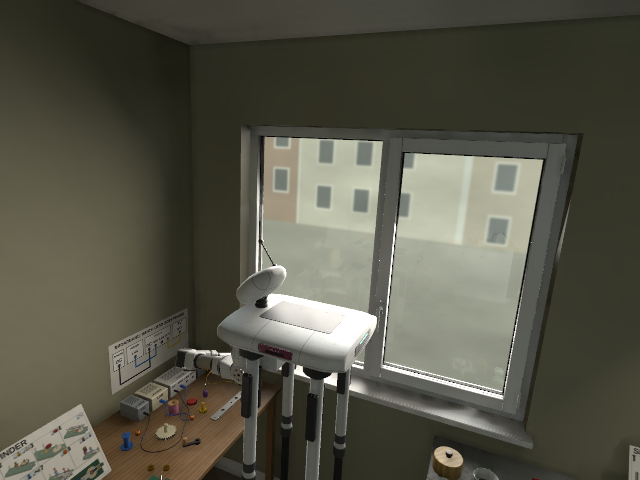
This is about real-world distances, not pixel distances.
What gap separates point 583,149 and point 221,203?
1719mm

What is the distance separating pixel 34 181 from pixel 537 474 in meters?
2.401

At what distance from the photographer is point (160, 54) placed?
190.1 cm

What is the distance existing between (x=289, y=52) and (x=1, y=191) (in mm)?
1316

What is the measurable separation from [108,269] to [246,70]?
1.183 m

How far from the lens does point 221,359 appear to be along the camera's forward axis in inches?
65.66

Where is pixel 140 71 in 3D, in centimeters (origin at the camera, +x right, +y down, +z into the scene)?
(-84.0, -78.9, 180.8)

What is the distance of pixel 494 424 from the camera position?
5.923 ft

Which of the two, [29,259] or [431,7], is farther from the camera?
[29,259]

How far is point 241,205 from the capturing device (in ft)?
7.023

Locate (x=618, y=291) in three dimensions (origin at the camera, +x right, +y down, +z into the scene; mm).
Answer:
(1171, 202, 1515)

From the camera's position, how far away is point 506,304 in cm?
334.6

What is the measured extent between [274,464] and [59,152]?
2.071 m

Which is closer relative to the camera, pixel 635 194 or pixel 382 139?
pixel 635 194

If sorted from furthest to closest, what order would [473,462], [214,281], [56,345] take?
[214,281]
[473,462]
[56,345]

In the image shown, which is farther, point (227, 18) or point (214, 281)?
point (214, 281)

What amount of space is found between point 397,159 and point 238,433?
4.910ft

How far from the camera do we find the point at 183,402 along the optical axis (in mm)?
1999

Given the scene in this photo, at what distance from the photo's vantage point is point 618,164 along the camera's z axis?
144.1 cm

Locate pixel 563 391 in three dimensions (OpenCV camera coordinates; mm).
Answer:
(1047, 651, 1660)

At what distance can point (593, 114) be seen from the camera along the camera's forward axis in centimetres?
144.3

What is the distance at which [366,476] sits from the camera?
2.135 meters

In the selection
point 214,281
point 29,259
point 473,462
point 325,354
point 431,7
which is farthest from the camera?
point 214,281
